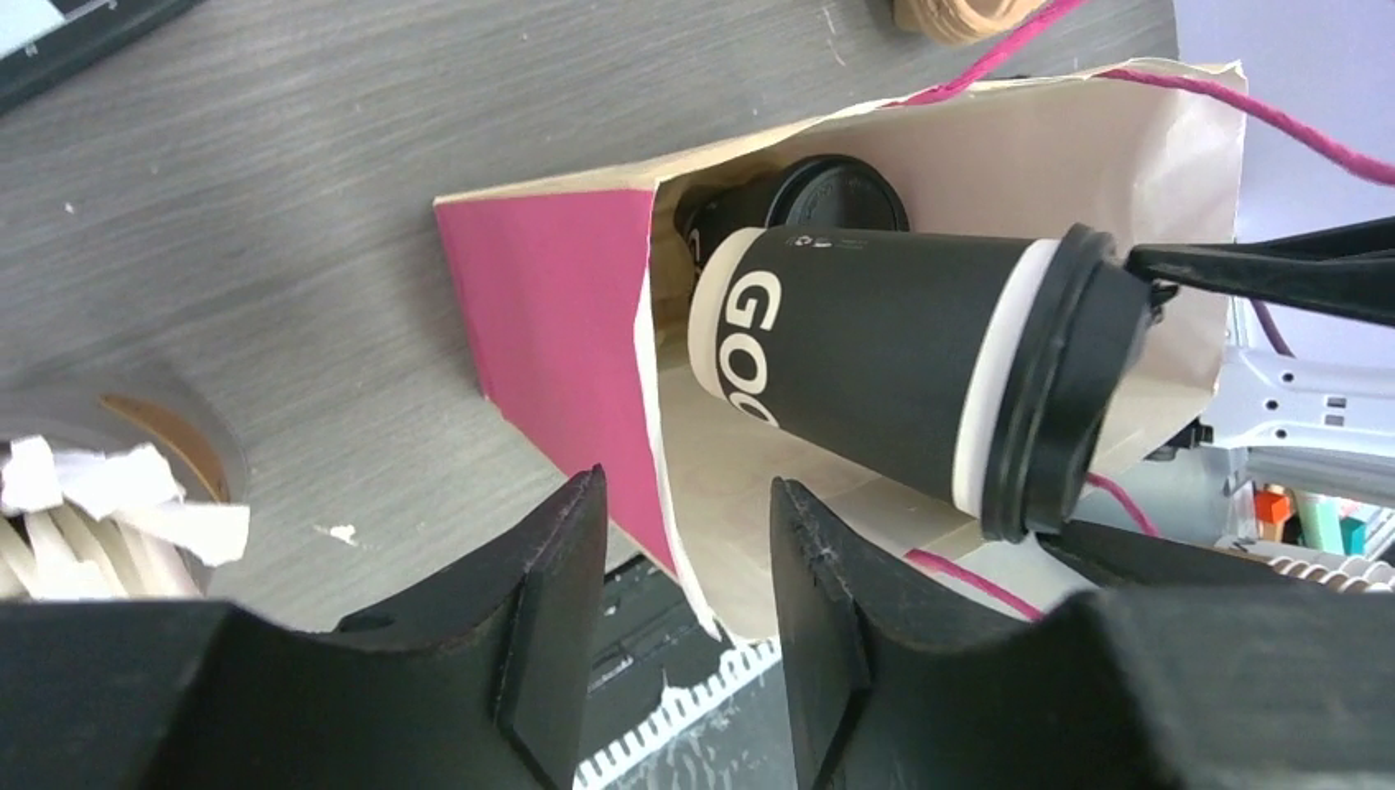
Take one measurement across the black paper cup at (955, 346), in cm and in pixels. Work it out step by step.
True size ≈ 12.0 cm
Edge pixels: (720, 247), (1105, 410)
Apparent size = √((1105 - 720)² + (410 - 247)²) = 418 px
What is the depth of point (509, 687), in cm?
7.4
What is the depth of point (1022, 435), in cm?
16.5
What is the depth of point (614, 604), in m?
0.46
